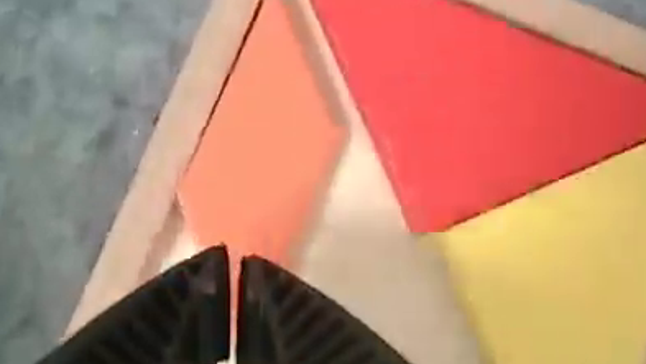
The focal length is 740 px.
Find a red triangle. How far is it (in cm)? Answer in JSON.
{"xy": [484, 111], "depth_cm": 16.3}
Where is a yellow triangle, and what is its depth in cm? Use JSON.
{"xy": [562, 275], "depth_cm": 15.9}
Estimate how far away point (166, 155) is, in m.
0.162
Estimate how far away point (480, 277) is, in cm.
15.9
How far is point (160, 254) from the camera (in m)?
0.161
